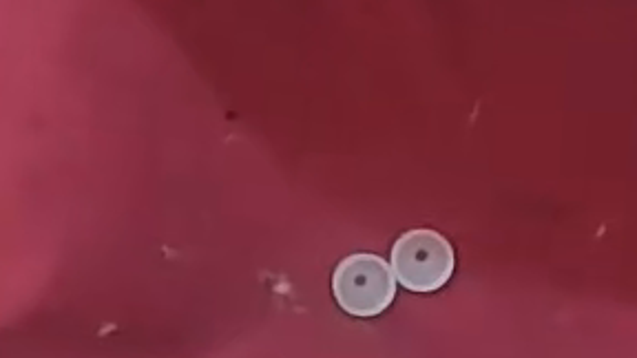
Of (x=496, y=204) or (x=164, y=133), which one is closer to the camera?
(x=164, y=133)

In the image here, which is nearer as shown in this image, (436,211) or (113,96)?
(113,96)

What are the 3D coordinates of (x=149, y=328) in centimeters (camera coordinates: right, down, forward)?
(-4.1, 3.6, 30.7)

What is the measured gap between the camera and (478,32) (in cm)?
32.8

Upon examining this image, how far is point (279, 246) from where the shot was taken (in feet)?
1.11

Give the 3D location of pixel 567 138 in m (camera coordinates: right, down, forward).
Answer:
(0.065, -0.011, 0.330)

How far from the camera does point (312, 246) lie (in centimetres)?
34.1

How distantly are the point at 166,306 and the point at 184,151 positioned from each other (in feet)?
0.12

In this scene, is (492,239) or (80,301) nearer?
(80,301)

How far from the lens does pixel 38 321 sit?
28.6cm

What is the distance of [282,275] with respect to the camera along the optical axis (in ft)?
1.11

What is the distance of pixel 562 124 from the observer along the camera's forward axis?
1.079 ft

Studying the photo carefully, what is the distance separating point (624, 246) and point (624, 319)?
1.9 cm

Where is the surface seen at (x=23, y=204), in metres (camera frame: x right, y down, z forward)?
(-0.065, 0.006, 0.283)

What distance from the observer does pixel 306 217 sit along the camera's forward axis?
0.34 meters

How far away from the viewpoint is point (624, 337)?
326 mm

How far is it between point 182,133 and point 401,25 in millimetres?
64

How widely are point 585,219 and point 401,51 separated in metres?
0.07

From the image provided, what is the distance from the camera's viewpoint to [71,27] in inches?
11.08

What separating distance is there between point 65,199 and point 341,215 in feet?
0.28

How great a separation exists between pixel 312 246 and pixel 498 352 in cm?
5.8
